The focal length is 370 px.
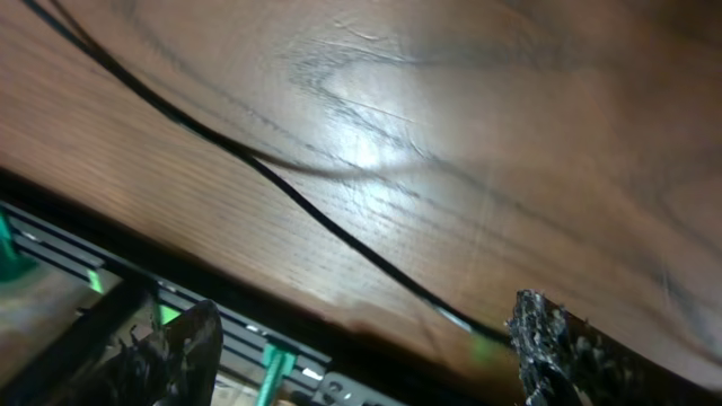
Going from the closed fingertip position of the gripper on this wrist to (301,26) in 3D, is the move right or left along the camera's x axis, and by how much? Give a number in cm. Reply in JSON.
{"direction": "left", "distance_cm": 2.2}

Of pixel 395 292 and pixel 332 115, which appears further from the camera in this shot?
pixel 395 292

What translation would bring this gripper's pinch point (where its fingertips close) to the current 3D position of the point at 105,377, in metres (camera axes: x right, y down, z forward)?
(-0.041, -0.006, -0.035)

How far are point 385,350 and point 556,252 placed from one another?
13.1cm

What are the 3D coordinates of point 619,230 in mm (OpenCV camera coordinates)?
(111, 12, 153)

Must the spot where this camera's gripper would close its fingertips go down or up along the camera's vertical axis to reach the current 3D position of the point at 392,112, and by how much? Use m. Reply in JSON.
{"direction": "up", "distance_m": 0.072}

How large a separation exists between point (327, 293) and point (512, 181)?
0.432 ft

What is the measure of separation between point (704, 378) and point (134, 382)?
0.819 ft

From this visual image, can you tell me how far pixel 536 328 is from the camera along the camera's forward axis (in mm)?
88

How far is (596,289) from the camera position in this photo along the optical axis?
0.17 metres

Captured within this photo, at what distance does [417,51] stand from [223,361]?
0.26 m

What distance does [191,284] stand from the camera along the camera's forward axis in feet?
0.81

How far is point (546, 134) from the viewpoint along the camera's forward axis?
14.1 centimetres

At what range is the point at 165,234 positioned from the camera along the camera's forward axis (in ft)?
0.81

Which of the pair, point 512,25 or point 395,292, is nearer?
point 512,25

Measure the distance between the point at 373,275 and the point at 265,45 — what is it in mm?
131

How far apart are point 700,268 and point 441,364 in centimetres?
14.5

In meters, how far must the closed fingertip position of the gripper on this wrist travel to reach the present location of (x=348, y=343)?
0.17

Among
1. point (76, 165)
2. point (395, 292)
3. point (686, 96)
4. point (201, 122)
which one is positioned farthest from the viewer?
point (76, 165)

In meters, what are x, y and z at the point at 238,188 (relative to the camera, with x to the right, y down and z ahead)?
(-0.066, -0.007, 0.204)

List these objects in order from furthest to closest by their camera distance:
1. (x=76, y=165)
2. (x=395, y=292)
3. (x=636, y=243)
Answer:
(x=76, y=165) → (x=395, y=292) → (x=636, y=243)

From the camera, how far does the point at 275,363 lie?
241 mm

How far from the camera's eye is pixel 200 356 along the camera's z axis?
0.296ft

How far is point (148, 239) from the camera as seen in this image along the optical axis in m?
0.26

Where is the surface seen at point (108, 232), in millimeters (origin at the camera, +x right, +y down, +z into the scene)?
(-176, 22, 257)

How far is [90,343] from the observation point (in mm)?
214

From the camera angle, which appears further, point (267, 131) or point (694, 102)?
point (267, 131)
